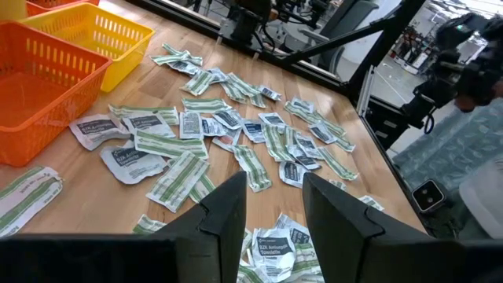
Question: Would the orange basket at x=51, y=71 mostly fit inside a crop of the image's right half?
Answer: No.

Question: Which of the gripper's sides, right or left, faces away from the green-striped adhesive bandage packet at x=174, y=185 from the wrist camera's view?
Answer: Right.

Question: Panning which way, left or right, would be a mistake if you want the orange basket at x=51, y=71 centred in the shot?
Answer: Right.

